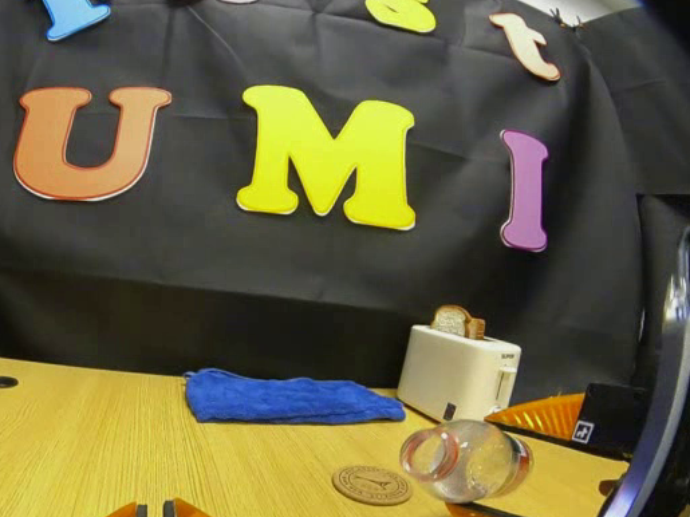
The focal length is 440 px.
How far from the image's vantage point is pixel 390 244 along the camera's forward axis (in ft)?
2.771

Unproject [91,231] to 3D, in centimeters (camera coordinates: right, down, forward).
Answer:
(-44.5, -7.0, 67.3)

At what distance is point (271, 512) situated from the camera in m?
0.303

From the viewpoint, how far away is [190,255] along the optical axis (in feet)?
2.380

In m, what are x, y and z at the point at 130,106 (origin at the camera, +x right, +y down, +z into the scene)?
(-0.395, -0.375, 0.757)

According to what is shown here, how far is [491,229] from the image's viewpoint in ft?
2.973

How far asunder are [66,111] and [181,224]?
38.4 cm

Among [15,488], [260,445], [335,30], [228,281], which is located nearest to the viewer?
[15,488]

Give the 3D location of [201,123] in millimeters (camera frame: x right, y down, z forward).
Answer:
(-256, -311, 786)

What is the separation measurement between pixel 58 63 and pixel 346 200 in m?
0.704

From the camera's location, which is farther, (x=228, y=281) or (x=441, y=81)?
(x=441, y=81)

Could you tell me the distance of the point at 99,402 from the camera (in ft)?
1.535

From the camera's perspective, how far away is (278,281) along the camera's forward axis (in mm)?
767

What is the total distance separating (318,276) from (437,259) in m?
0.255

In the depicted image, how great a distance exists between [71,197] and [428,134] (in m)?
0.743

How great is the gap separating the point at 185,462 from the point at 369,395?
0.383 m

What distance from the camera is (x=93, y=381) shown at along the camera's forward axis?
55.5cm

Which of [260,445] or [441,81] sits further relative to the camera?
[441,81]

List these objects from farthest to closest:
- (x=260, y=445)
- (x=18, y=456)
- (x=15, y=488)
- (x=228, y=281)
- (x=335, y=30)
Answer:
(x=335, y=30), (x=228, y=281), (x=260, y=445), (x=18, y=456), (x=15, y=488)

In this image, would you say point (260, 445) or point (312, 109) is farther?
point (312, 109)

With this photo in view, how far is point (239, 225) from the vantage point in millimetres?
766

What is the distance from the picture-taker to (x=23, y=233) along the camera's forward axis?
62.0 cm

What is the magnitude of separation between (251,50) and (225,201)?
41.2 centimetres
